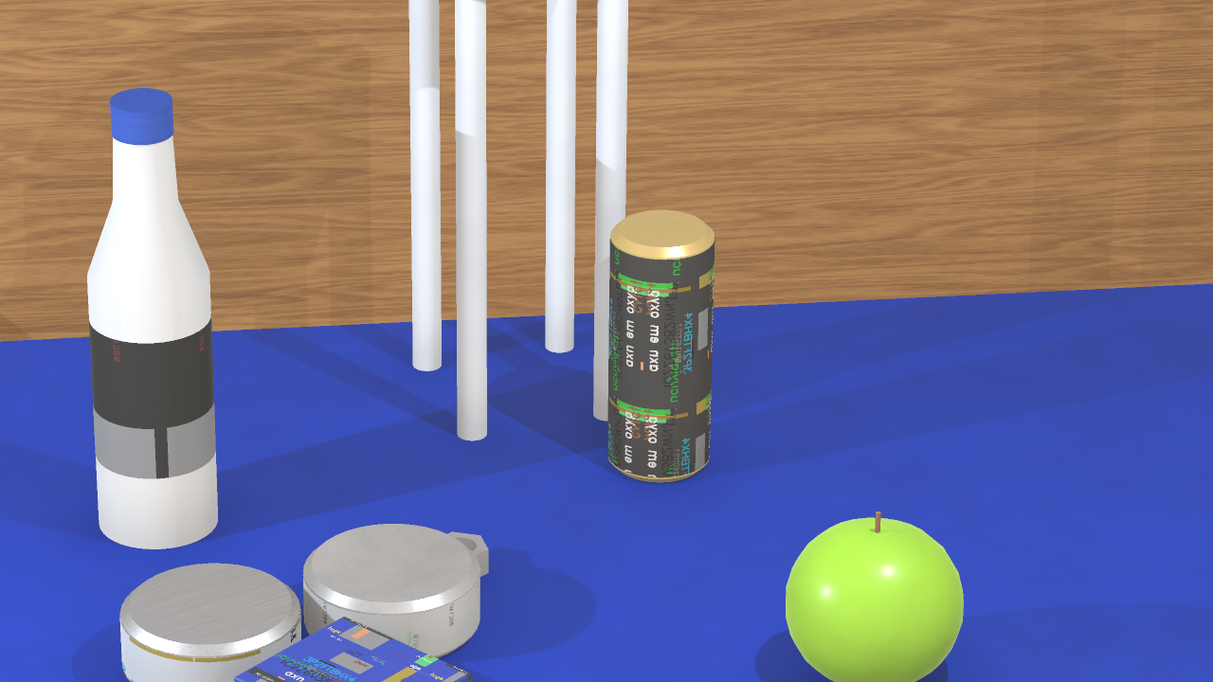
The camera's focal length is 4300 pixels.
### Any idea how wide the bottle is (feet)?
0.2 ft

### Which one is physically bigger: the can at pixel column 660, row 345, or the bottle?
the bottle

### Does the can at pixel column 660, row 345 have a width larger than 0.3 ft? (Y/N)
N

